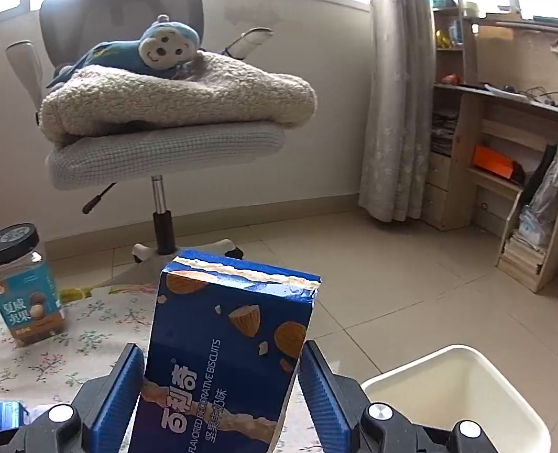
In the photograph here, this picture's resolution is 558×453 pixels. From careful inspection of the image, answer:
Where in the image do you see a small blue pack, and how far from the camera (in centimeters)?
(0, 416), 19.2 centimeters

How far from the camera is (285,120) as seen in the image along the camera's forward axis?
677 millimetres

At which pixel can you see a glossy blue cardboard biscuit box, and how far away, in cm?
(222, 385), 9.8 cm

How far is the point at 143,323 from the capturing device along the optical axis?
41.9 cm

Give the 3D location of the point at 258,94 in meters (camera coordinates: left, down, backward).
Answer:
(0.032, -0.256, -0.586)

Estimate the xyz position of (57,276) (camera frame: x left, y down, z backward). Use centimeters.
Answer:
(83.0, 17.2, -100.5)

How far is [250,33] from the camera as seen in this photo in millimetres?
694

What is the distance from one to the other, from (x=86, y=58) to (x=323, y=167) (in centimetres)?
117.8

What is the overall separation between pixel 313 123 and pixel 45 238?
50.61 inches

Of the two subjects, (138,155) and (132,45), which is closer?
(138,155)

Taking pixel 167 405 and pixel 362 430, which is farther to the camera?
pixel 167 405

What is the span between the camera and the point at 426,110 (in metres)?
1.330

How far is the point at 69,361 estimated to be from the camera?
0.329 metres

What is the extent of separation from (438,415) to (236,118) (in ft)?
2.059

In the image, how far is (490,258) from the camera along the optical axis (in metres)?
1.265

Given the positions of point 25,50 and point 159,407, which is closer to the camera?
point 159,407

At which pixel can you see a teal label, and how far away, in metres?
(23,290), 0.324 metres

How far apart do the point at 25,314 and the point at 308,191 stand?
1.352m

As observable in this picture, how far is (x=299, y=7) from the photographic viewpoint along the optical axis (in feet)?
4.050

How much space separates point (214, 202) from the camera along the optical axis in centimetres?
138.7
